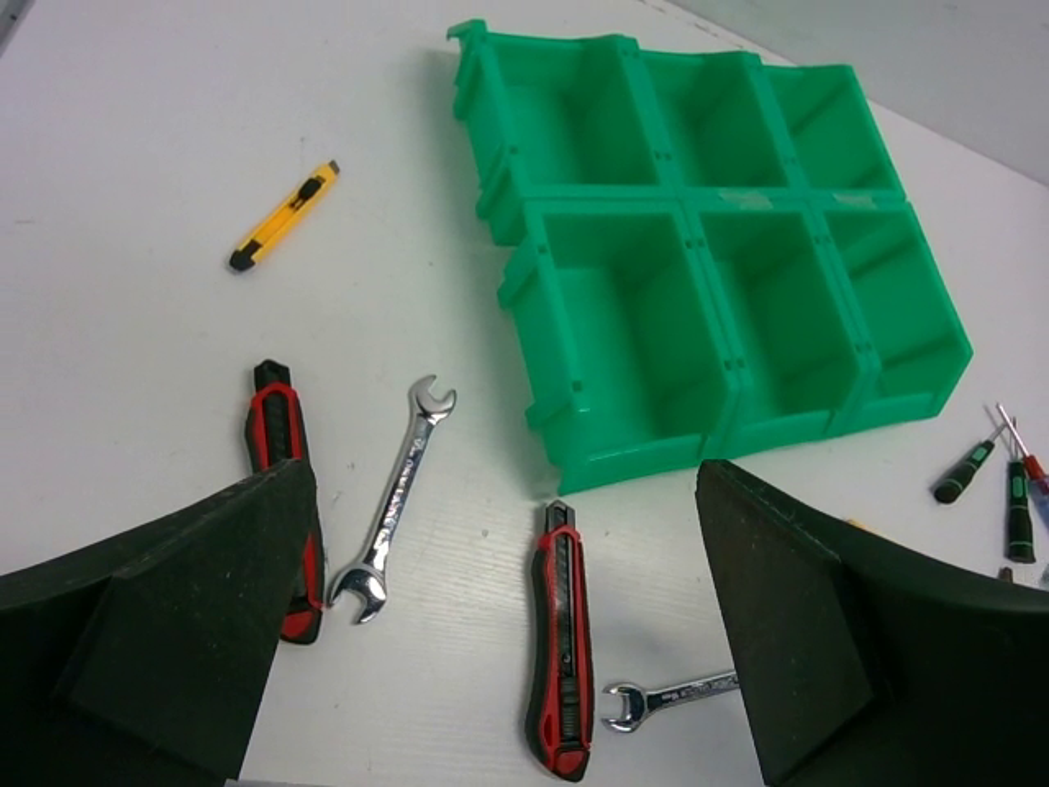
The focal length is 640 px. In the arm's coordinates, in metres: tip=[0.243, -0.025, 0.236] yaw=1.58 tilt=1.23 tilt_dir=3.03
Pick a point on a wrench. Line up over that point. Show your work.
Wrench: at (363, 577)
Spot straight below the gripper: (375, 561)
Error right in the image ≈ -0.006 m
Error up in the image ≈ -0.010 m
Image right, in the arm's axes = (cos(yaw), sin(yaw)) = (cos(1.58), sin(1.58)) = (-0.009, 1.000)
Image up, in the arm's axes = (-sin(yaw), cos(yaw)) = (-1.000, -0.009)
Move = error right × image right + error up × image up = -0.006 × (-0.009, 1.000) + (-0.010) × (-1.000, -0.009) = (0.010, -0.006) m
Goal = tip + move = (0.243, -0.025) + (0.010, -0.006) = (0.253, -0.031) m
Distance to move = √(0.010² + (-0.006)²) = 0.012 m
Lined up before moving (within 0.02 m)? 0.012 < 0.02, so yes
